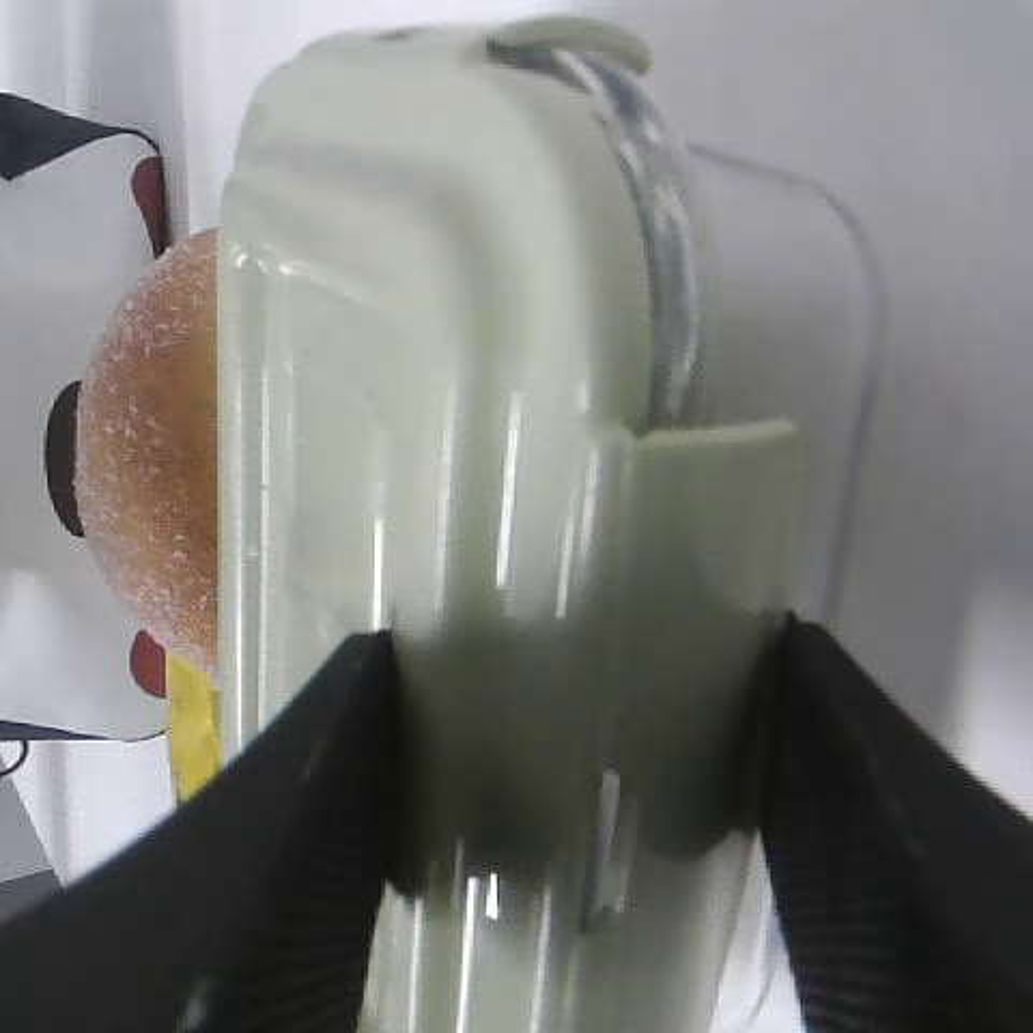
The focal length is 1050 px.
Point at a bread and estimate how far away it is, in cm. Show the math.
Location: (151, 476)
Endpoints: (146, 274), (146, 629)
Size in pixels = 629 - 274 = 355 px
True size ≈ 8.2 cm
Depth = focal length × true size / size in pixels = 1050 × 8.2 / 355 = 24.3 cm
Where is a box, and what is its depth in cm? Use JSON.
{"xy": [478, 326], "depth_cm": 9.5}
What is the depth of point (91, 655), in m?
0.38
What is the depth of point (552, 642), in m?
0.09
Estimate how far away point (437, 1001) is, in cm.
11.7
